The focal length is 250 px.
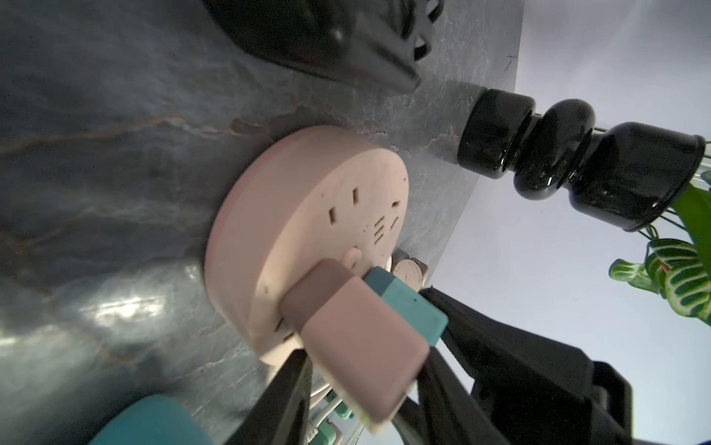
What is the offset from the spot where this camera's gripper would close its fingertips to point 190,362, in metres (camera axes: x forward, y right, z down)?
(0.007, -0.069, 0.005)

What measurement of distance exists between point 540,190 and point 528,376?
21.9 centimetres

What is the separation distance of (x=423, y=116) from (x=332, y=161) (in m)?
0.126

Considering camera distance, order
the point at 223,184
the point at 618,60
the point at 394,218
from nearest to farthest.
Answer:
the point at 223,184 → the point at 394,218 → the point at 618,60

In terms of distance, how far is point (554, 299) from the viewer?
1.649ft

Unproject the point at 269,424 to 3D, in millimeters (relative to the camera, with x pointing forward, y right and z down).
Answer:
(63, -22, 49)

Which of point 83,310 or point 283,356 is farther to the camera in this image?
point 283,356

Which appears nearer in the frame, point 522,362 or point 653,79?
point 522,362

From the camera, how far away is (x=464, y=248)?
0.562 metres

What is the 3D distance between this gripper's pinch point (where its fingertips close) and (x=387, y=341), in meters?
0.025

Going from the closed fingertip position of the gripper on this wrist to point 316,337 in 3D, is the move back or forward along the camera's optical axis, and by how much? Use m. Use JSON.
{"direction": "back", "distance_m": 0.017}

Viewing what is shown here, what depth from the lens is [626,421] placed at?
9.3 cm

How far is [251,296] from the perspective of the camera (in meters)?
0.076

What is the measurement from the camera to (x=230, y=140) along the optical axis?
79 mm

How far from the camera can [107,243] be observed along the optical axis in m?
0.065

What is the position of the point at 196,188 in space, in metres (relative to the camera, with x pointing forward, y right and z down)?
(0.077, -0.050, -0.009)

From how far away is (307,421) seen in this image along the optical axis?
0.090 meters

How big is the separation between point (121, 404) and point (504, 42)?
1.250ft

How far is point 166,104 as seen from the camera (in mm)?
63

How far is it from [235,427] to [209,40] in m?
0.188

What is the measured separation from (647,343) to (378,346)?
0.658 meters

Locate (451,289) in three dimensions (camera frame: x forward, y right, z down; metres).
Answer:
(0.589, 0.219, 0.154)

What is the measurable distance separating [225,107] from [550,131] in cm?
28.8

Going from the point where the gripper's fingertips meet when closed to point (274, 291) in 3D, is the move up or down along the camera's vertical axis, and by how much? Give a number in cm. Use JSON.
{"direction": "up", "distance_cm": 2.8}

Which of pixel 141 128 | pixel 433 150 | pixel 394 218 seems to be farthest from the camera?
pixel 433 150

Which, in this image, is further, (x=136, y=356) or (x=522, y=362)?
(x=522, y=362)

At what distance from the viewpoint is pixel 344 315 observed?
8.1 centimetres
